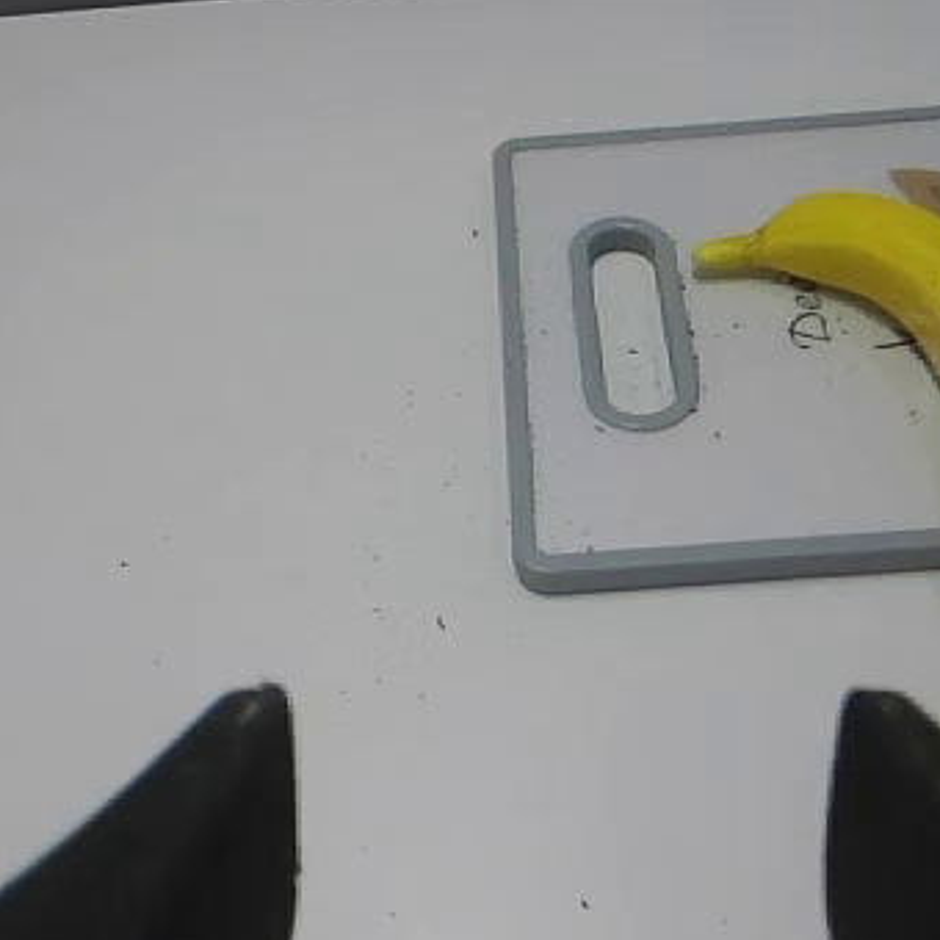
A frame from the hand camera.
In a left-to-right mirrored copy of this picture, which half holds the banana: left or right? left
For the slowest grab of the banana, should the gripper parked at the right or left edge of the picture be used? left
